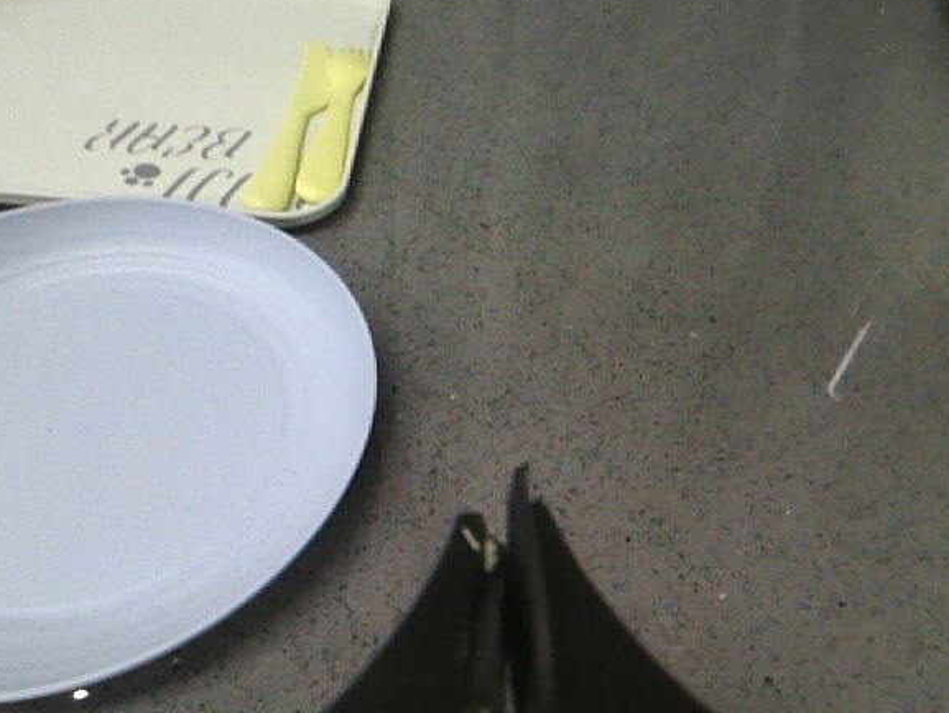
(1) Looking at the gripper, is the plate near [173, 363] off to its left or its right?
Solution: left
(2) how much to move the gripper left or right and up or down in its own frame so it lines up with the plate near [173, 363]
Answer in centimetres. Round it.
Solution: left: 14 / down: 6
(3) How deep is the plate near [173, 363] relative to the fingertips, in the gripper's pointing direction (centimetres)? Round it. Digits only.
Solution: 23
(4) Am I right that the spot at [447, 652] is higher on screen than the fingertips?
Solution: no
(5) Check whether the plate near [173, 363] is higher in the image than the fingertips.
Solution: yes
